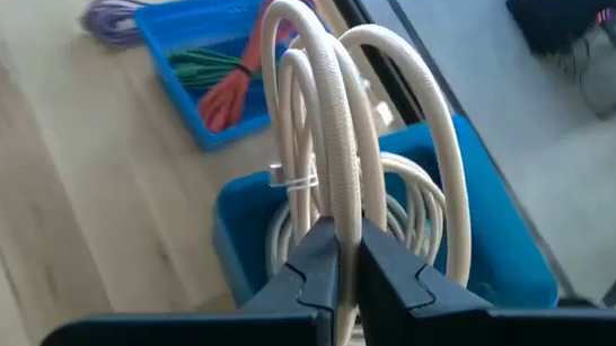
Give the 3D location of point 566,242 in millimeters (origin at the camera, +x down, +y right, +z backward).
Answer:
(340, 1256, -1745)

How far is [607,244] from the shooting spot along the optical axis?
1.862 metres

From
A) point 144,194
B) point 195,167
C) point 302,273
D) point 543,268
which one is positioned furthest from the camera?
point 543,268

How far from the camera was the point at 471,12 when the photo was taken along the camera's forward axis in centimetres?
219.0

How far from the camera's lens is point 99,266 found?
240 millimetres

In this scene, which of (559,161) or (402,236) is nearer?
(402,236)

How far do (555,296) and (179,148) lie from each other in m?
0.334

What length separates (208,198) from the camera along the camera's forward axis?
0.285 metres

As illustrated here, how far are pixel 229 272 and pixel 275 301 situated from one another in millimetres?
204

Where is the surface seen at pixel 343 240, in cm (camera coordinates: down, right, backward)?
(1.6, 0.9, -8.9)

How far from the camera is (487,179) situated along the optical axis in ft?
1.087

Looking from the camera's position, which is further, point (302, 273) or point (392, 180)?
point (392, 180)

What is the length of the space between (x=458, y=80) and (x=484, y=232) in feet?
5.733

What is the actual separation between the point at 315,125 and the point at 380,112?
0.298 metres

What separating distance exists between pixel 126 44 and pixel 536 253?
39.2 cm

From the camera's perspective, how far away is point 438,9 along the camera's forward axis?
6.796 feet

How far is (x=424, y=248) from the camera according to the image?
31.9cm

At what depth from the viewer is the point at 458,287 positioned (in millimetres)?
65

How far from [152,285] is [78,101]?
147 mm

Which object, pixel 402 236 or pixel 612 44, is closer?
pixel 402 236

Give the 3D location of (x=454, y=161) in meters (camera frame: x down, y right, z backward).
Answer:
(-0.003, 0.044, -0.110)

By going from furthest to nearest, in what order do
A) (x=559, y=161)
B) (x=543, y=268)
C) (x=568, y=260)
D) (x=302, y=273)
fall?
(x=559, y=161) > (x=568, y=260) > (x=543, y=268) > (x=302, y=273)

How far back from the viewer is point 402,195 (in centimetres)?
35.0
